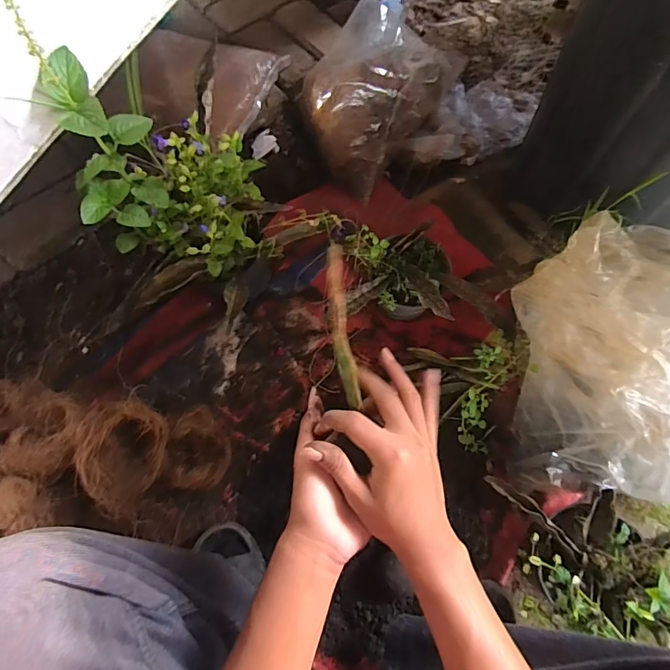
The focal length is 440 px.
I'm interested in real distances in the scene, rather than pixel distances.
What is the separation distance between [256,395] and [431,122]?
63.3 centimetres

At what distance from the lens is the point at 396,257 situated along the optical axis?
28.00 inches

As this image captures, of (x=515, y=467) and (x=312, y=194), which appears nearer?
(x=515, y=467)

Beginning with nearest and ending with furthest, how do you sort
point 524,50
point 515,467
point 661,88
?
point 661,88, point 515,467, point 524,50

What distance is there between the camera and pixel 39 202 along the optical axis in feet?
2.678

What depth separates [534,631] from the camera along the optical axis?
0.457 meters

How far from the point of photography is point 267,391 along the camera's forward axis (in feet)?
2.424

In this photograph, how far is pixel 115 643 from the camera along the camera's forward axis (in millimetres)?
307

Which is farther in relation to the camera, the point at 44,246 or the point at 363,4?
the point at 44,246

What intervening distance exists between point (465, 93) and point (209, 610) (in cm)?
99.7

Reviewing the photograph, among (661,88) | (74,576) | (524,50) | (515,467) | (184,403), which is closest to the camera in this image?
(74,576)

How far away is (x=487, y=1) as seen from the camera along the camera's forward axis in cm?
106.1

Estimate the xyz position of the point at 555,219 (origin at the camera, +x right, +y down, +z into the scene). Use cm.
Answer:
(33.5, -17.6, 66.3)

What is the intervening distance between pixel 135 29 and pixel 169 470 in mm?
543

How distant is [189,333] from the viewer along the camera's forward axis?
765 millimetres

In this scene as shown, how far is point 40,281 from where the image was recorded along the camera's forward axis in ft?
2.718

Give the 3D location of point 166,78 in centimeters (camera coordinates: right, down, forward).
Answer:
(-31.9, -48.7, 82.5)

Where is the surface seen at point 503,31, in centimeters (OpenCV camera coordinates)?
(40.3, -72.8, 104.3)

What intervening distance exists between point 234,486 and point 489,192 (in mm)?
738

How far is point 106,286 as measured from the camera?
32.81 inches

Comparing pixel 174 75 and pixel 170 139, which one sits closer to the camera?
pixel 170 139

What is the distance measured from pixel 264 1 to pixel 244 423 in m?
0.971

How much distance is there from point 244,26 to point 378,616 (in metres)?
1.185
